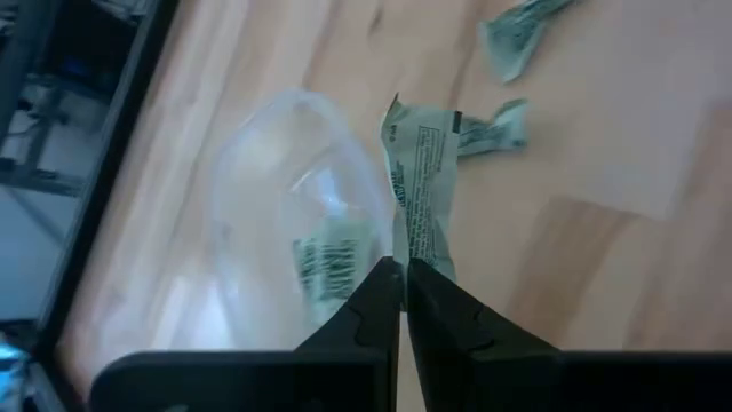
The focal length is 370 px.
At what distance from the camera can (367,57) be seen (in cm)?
23.1

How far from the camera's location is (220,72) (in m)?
0.317

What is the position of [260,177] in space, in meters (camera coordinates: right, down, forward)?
(-0.077, -0.022, 0.263)

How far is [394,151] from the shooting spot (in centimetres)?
10.8

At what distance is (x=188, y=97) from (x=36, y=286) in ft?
9.882

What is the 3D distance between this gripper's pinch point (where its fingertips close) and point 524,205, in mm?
83

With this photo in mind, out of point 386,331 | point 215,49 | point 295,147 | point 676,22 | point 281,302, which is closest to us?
point 386,331

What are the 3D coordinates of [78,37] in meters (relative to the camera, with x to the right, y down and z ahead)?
(-1.514, -0.896, 1.906)

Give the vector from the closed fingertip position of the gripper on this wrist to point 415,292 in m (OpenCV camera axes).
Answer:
(0.001, 0.001, -0.020)

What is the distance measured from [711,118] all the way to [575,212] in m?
0.056

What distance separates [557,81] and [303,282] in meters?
0.162

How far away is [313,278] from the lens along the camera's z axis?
0.664 feet

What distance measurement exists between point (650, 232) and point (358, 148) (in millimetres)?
146

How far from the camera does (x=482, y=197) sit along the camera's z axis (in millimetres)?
175

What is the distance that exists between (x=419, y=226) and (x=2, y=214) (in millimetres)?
4258

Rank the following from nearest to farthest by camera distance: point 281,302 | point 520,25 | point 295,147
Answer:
point 520,25 → point 281,302 → point 295,147

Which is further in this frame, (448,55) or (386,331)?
(448,55)

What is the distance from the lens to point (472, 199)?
177 mm

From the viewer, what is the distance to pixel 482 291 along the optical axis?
16.7 centimetres

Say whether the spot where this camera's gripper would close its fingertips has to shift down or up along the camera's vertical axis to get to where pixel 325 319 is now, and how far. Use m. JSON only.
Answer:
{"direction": "down", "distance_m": 0.039}

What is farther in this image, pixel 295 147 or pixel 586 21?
pixel 295 147

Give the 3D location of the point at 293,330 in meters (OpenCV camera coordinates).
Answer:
(-0.045, 0.072, 0.220)

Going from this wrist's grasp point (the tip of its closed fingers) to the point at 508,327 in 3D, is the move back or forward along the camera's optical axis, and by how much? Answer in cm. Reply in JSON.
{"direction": "back", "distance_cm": 4.4}

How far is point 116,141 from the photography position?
379 mm

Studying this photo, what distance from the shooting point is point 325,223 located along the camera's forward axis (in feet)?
0.714

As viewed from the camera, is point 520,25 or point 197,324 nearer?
point 520,25
